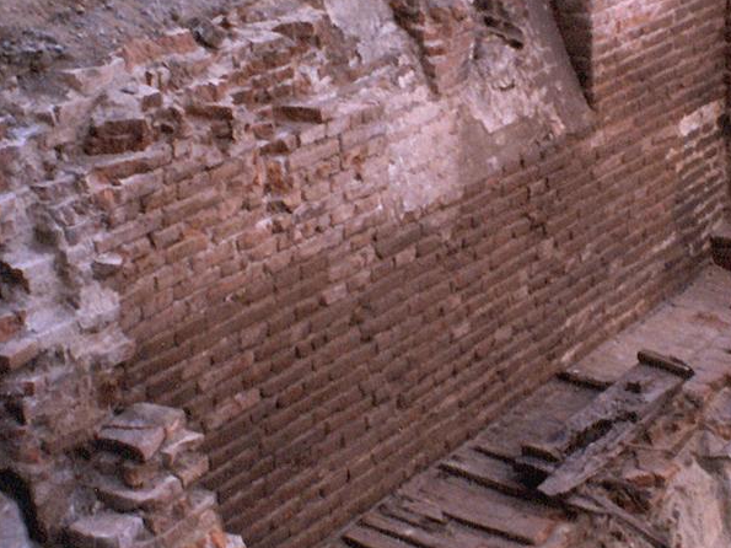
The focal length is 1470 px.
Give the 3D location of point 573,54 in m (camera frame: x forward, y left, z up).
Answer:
(6.45, -0.91, 0.96)

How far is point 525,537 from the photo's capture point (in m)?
5.26

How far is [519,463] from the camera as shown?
565 cm

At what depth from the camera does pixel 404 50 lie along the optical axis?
561cm

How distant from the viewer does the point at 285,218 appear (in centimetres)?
500

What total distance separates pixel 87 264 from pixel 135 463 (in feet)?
1.94

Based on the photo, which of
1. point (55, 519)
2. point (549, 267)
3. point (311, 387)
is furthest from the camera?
point (549, 267)

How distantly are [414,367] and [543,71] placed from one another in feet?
4.92

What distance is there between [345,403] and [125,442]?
1261 mm

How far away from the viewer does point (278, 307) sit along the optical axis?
16.5ft

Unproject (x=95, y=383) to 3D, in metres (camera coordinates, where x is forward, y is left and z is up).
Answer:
(4.31, 0.78, -0.32)

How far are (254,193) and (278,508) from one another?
1.09 metres

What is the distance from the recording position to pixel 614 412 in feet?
19.4

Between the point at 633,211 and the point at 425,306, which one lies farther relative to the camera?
the point at 633,211

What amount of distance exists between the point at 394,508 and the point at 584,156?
6.20 feet

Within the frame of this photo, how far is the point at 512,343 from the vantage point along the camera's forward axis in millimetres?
6145

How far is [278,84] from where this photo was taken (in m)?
4.98

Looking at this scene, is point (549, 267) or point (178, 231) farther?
point (549, 267)

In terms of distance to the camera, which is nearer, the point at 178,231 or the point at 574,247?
the point at 178,231

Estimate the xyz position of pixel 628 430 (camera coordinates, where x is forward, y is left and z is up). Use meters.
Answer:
(5.78, -1.04, -0.62)

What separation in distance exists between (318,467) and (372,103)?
1.32m

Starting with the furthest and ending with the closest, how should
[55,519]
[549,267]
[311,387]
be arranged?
1. [549,267]
2. [311,387]
3. [55,519]

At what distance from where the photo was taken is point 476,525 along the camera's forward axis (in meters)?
5.38
